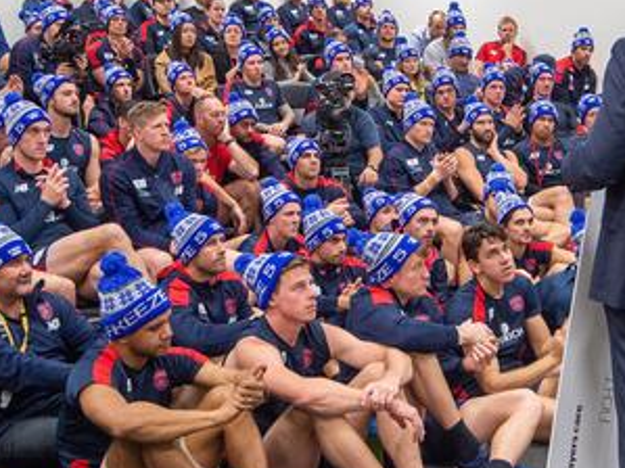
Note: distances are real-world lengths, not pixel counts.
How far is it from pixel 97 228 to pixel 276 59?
621 cm

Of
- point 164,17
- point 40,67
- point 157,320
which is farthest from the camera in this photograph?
point 164,17

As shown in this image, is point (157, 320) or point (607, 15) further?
point (607, 15)

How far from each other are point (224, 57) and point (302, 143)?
4195 mm

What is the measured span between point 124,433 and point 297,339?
942 millimetres

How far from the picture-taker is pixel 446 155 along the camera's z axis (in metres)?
8.39

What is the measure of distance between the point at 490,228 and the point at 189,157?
2.89 m

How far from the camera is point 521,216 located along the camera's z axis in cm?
607

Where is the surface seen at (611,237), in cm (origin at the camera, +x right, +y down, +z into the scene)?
(77, 1, 278)

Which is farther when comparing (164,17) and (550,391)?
(164,17)

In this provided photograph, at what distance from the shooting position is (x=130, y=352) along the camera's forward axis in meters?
3.98

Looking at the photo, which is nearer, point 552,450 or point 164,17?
point 552,450

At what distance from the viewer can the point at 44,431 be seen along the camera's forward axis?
4642mm

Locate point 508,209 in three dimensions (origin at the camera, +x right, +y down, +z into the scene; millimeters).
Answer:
(1099, -137, 6118)

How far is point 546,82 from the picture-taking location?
11000 millimetres

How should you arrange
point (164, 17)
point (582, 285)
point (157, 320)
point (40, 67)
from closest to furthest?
1. point (582, 285)
2. point (157, 320)
3. point (40, 67)
4. point (164, 17)

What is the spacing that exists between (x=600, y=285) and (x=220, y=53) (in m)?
8.80

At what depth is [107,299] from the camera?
3858mm

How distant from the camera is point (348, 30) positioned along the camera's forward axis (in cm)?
1346

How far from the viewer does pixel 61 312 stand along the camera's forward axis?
5.02 m

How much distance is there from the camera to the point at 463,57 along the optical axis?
11880mm

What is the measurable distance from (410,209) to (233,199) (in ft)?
6.60

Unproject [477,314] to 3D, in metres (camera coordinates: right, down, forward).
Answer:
(0.73, 0.36, 4.85)
